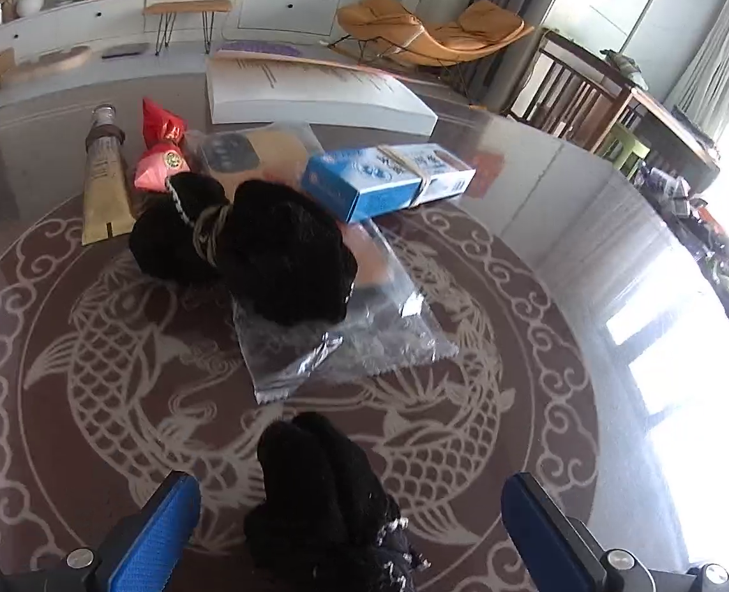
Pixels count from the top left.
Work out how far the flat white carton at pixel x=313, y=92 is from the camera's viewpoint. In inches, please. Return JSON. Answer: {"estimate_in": 12.3}
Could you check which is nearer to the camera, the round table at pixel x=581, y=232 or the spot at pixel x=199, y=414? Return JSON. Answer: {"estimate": "spot at pixel x=199, y=414"}
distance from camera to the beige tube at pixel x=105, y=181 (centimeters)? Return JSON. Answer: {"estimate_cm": 19.5}
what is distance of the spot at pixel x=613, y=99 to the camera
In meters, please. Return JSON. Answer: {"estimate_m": 1.519}
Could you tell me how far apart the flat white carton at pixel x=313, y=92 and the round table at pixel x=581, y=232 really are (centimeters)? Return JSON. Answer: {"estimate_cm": 28.2}
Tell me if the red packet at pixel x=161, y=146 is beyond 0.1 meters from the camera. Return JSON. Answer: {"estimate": true}
